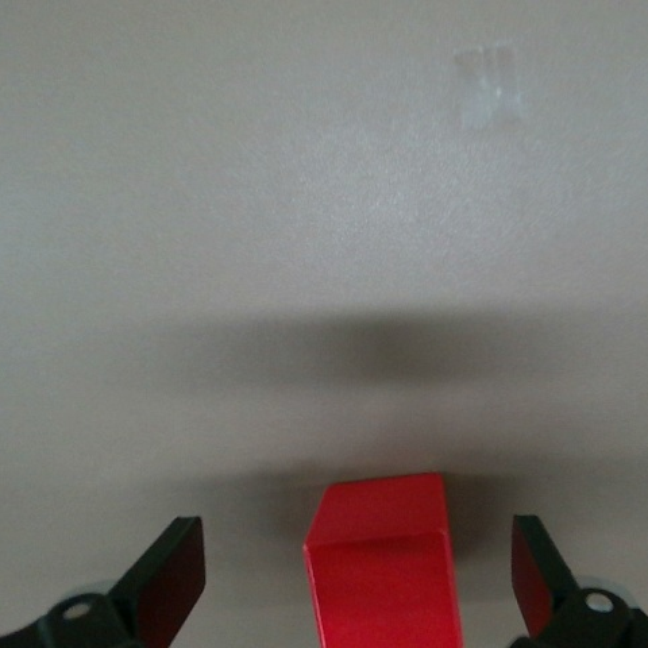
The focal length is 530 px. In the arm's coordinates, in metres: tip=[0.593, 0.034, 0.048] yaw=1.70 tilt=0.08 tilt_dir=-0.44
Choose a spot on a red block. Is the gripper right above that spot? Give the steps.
Red block: at (377, 550)
Where the gripper would land: (373, 455)
Offset right in the picture ≈ 0.005 m
Offset up in the picture ≈ -0.014 m
Picture right, in the arm's axes = (cos(yaw), sin(yaw)) = (cos(1.70), sin(1.70)) = (-0.129, 0.992)
Picture up, in the arm's axes = (-sin(yaw), cos(yaw)) = (-0.992, -0.129)
Move = offset right × picture right + offset up × picture up = 0.005 × (-0.129, 0.992) + (-0.014) × (-0.992, -0.129) = (0.013, 0.007) m
Goal = tip + move = (0.593, 0.034) + (0.013, 0.007) = (0.606, 0.041) m
Length of the move = √(0.013² + 0.007²) = 0.015 m
Lined up (within 0.02 m)? 0.015 < 0.02, so yes
